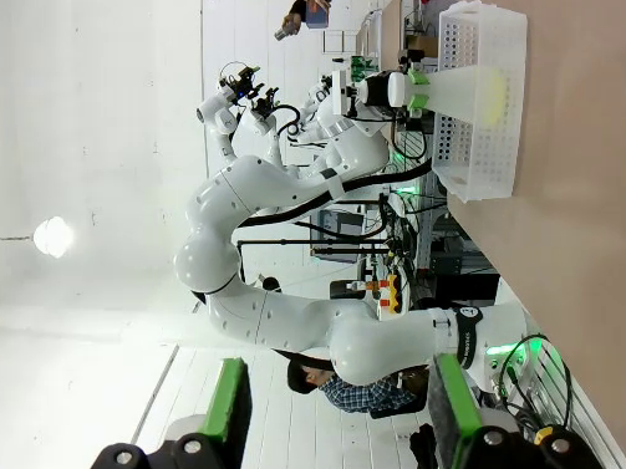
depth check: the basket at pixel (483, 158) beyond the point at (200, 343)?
nope
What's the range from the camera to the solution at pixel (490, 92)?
It's 0.56 metres away.
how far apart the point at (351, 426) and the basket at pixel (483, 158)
Somewhere around 2.63 metres.
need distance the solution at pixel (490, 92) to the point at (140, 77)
They're about 4.29 metres apart.
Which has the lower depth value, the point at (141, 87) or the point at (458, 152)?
I'd say the point at (458, 152).
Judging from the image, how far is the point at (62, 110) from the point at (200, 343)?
2.83 metres
